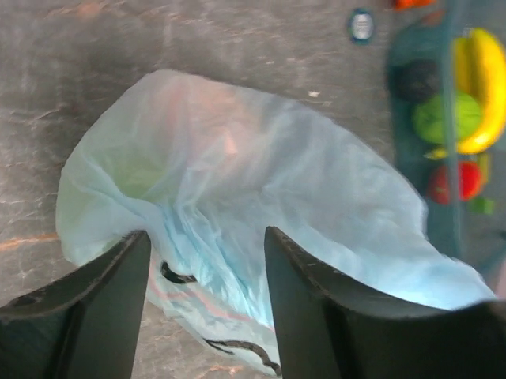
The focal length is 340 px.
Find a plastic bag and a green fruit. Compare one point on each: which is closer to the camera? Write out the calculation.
Plastic bag: at (209, 161), depth ≈ 21.7 cm
Green fruit: at (428, 110), depth ≈ 41.1 cm
Compare the depths: 21.7 < 41.1
Answer: plastic bag
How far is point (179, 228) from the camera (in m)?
0.19
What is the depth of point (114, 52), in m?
0.26
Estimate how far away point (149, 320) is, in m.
0.30
